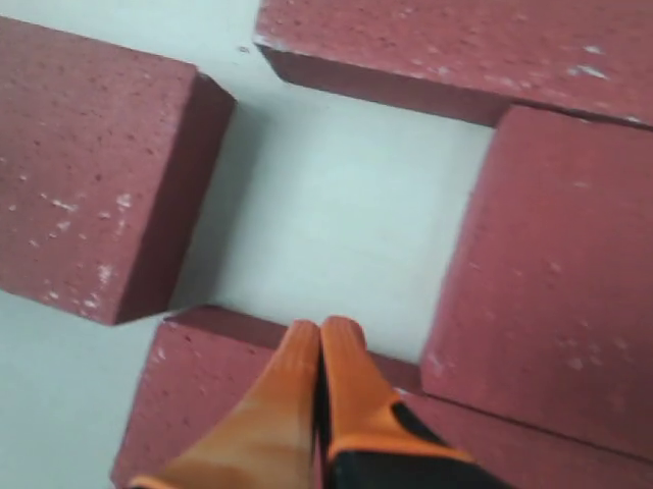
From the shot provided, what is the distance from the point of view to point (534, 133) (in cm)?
19.3

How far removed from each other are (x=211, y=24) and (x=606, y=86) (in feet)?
0.622

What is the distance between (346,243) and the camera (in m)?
0.249

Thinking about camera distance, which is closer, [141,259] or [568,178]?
[568,178]

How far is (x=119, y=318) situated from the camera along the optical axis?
0.220 m

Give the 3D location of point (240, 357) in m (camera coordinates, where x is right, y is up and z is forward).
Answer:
(-0.035, -0.054, 0.207)

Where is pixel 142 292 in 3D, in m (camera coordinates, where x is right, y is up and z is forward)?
(-0.084, -0.031, 0.231)

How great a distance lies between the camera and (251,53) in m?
0.262

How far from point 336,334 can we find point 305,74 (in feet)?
0.521

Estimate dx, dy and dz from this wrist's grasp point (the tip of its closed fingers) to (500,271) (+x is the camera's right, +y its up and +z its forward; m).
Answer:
(0.068, 0.014, 0.073)

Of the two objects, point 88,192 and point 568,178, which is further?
point 88,192

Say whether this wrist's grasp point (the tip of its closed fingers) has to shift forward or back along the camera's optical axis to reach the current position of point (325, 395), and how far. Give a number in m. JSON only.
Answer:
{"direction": "back", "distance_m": 0.025}

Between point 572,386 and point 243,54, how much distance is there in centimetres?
21.4

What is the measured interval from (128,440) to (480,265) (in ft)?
0.527

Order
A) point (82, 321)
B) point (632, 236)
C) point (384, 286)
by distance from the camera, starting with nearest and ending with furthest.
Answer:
point (632, 236) → point (384, 286) → point (82, 321)

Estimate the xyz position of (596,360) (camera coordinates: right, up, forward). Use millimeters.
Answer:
(100, -50, 187)

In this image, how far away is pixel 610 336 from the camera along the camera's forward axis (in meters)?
0.186

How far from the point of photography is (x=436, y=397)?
196 mm

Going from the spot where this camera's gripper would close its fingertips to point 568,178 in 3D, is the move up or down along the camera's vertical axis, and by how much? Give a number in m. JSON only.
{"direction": "up", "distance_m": 0.049}

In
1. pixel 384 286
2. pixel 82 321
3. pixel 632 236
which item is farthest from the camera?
pixel 82 321

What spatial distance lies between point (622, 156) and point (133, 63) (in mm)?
202

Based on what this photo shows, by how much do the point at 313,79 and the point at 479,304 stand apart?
0.127m

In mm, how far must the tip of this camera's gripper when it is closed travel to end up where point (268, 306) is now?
137

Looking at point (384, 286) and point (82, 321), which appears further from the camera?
point (82, 321)

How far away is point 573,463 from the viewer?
0.612ft

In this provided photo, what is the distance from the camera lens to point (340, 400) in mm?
81

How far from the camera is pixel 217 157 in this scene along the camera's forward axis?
0.263 metres
